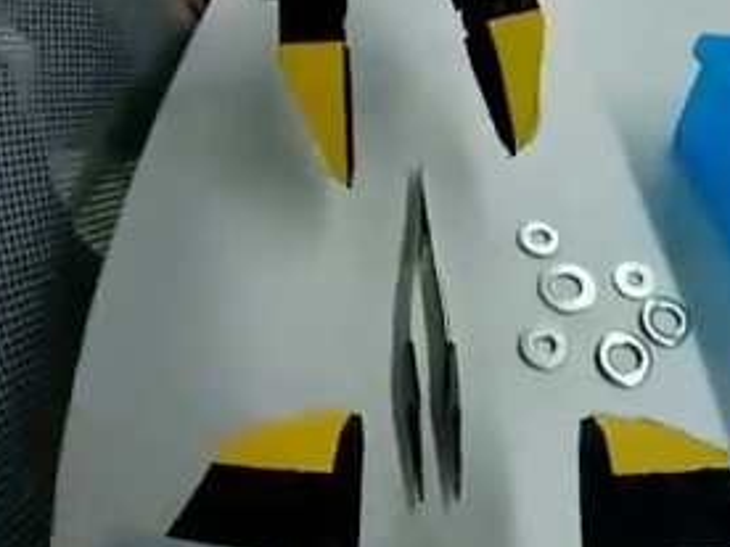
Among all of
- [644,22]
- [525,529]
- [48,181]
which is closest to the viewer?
[525,529]

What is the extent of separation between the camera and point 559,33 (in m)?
0.27

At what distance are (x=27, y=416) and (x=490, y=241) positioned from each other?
0.673ft

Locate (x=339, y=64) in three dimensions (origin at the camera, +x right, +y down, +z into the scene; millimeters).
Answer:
(-9, -62, 161)

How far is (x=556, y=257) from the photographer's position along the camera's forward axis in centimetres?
19.0

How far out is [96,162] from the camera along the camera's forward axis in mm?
244

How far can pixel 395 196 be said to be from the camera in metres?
0.21

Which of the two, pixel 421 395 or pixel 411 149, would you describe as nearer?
pixel 421 395

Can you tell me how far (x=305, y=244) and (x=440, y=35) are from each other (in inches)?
5.70

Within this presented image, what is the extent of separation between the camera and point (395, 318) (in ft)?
0.59

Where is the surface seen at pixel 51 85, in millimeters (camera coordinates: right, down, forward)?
(-145, -74, 214)

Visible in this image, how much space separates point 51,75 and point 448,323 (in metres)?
0.20

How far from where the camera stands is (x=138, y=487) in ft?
0.49

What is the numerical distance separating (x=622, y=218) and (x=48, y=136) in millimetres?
244

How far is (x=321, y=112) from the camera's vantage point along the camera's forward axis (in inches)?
6.61

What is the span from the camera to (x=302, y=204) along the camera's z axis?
0.21 meters

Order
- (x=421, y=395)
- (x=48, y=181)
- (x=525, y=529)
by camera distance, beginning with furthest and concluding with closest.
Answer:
(x=48, y=181)
(x=421, y=395)
(x=525, y=529)

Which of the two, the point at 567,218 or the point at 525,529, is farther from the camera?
the point at 567,218

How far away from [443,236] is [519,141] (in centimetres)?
4.3

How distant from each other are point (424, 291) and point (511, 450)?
59mm

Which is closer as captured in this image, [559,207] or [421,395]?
[421,395]

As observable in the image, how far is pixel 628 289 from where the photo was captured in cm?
18.0

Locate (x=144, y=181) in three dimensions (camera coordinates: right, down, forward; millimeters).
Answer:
(-92, -34, 215)
